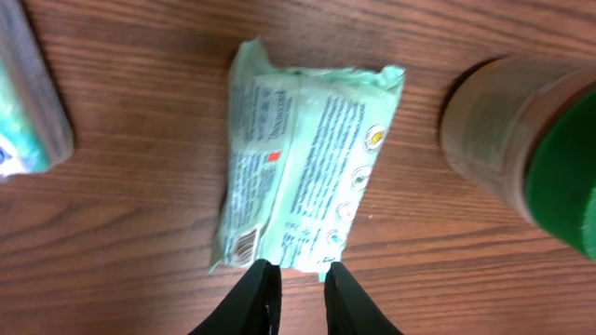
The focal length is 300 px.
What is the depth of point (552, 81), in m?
0.108
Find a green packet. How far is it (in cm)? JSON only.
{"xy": [311, 115], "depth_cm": 12.1}
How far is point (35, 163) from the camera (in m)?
0.120
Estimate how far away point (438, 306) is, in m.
0.221
